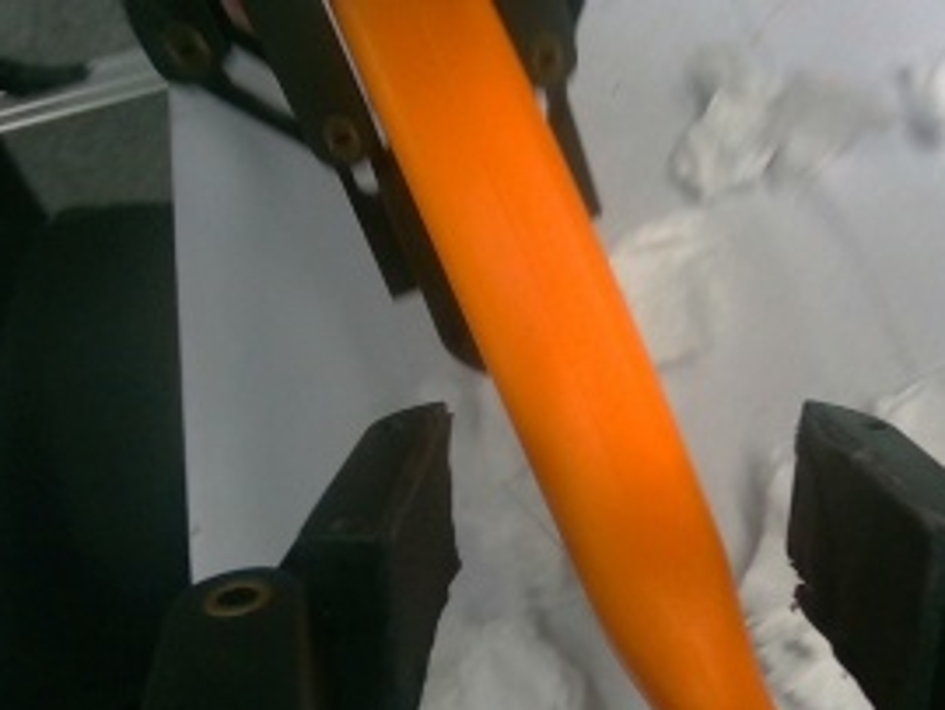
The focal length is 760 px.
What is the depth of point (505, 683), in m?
0.184
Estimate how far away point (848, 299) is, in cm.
21.3
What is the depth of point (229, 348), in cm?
22.5
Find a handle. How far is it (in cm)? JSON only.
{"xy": [586, 403], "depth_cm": 8.3}
